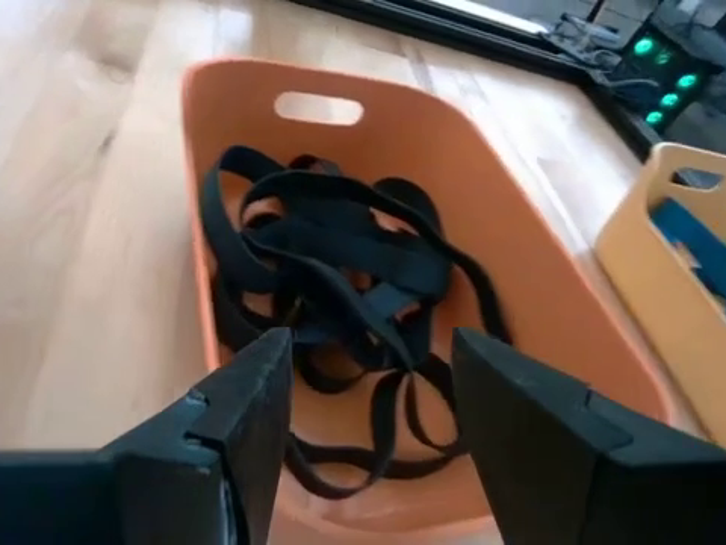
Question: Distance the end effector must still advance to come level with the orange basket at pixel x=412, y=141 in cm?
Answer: 17.8 centimetres.

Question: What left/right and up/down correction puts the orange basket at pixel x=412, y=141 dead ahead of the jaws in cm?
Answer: 4.0 centimetres to the right and 2.8 centimetres up.

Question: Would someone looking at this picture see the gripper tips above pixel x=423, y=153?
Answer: No.

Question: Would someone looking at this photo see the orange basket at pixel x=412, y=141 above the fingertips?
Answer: Yes.

